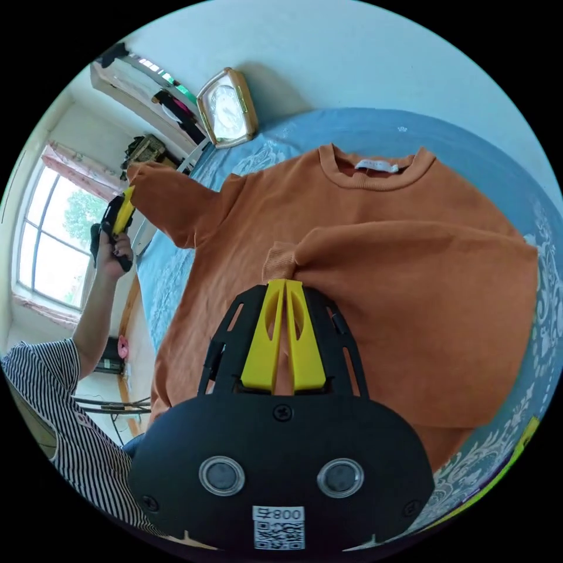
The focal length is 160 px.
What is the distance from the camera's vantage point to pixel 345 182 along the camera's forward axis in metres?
0.271

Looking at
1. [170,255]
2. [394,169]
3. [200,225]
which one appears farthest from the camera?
[170,255]

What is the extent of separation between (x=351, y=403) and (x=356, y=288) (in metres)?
0.193

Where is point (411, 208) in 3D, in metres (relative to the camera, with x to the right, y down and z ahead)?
(0.211, -0.129, 0.203)

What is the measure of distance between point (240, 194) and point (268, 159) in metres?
0.183

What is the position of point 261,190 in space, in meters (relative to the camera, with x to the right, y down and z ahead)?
(-0.059, -0.258, 0.395)

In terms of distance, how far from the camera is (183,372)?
1.183ft

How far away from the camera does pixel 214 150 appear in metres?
0.827

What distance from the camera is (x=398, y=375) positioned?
0.162 metres

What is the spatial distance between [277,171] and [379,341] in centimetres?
45.4

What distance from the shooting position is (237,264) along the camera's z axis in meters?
0.365

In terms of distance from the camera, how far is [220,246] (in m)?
0.408

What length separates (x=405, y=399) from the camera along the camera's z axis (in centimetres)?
14.7

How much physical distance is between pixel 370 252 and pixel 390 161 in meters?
0.233

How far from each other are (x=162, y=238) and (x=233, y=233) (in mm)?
677

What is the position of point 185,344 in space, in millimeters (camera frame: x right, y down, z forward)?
(-271, 157, 387)

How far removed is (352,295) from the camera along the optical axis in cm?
21.9

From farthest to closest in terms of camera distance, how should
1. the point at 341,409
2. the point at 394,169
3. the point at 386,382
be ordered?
the point at 394,169, the point at 386,382, the point at 341,409

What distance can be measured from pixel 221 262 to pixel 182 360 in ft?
0.953

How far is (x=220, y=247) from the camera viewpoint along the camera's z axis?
1.337 ft

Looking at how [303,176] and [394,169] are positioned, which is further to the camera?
[303,176]

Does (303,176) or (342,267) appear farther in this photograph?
(303,176)

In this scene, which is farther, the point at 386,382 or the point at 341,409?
the point at 386,382
